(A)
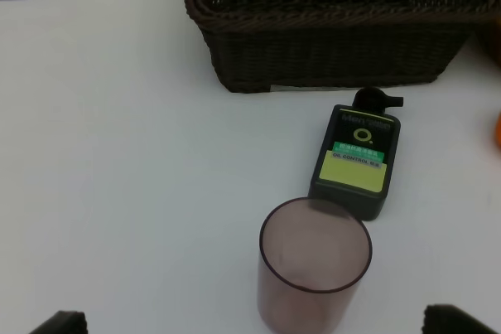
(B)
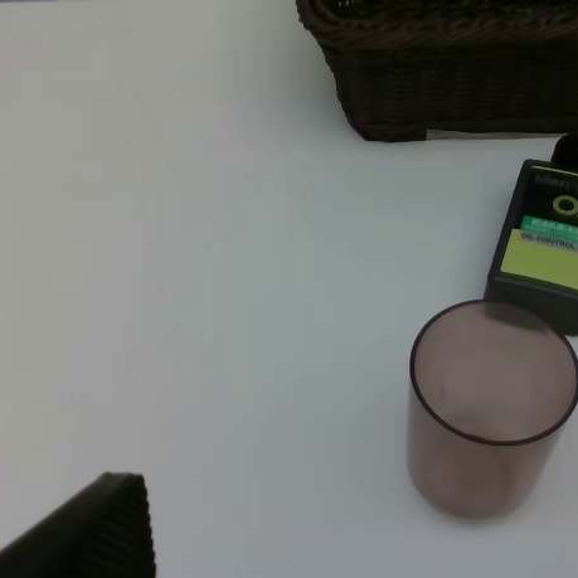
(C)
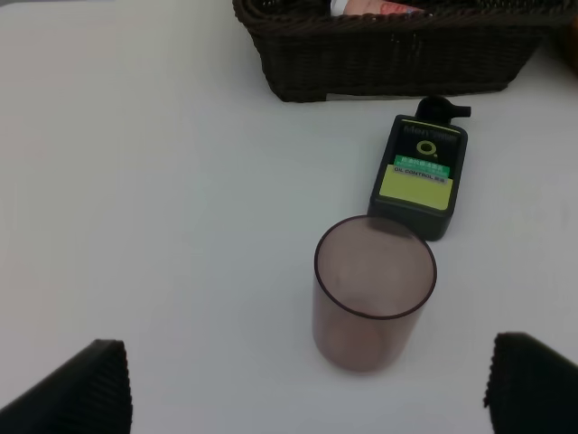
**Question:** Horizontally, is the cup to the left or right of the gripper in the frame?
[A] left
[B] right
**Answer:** B

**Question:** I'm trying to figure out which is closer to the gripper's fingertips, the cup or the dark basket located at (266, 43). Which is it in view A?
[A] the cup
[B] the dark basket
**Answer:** A

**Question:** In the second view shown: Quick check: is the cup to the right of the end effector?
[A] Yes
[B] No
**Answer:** A

